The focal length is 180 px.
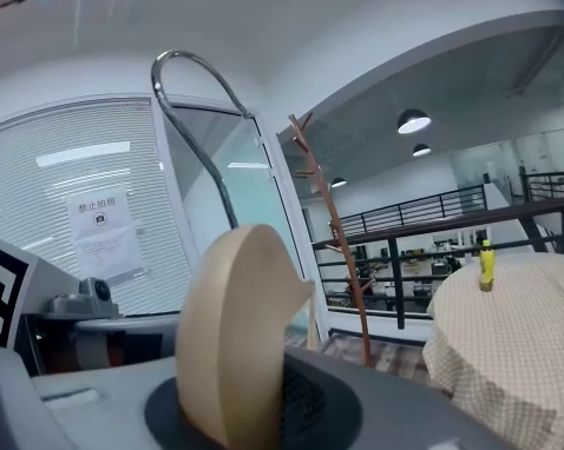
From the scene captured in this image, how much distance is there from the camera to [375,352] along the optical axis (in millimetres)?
1231

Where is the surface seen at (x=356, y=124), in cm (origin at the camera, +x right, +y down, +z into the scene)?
(211.8, -285.4, 467.6)

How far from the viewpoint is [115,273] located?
2.088ft

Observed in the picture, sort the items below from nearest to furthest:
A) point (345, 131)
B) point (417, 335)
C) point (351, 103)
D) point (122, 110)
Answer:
point (122, 110), point (417, 335), point (351, 103), point (345, 131)

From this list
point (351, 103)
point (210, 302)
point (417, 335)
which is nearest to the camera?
point (210, 302)

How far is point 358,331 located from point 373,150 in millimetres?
6088

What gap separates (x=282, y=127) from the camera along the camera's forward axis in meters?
1.758

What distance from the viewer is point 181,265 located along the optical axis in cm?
91.3

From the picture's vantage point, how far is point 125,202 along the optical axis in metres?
0.754

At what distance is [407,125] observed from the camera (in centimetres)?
230.0

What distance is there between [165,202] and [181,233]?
8.47 inches

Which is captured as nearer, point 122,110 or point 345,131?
point 122,110

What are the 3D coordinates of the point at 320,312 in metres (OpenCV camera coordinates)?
(0.406, 0.875, 1.653)

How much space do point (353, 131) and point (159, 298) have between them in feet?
19.765

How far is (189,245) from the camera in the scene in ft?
3.134

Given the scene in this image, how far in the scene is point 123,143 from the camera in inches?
31.33

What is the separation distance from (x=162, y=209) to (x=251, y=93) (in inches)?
62.24

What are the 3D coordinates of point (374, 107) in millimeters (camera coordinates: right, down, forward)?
(2323, -2955, 3948)

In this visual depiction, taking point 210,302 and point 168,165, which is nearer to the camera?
point 210,302

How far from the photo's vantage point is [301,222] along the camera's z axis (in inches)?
67.28

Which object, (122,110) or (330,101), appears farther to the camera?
(330,101)

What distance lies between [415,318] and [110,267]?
2335 mm

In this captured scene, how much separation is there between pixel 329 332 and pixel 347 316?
26.4 centimetres
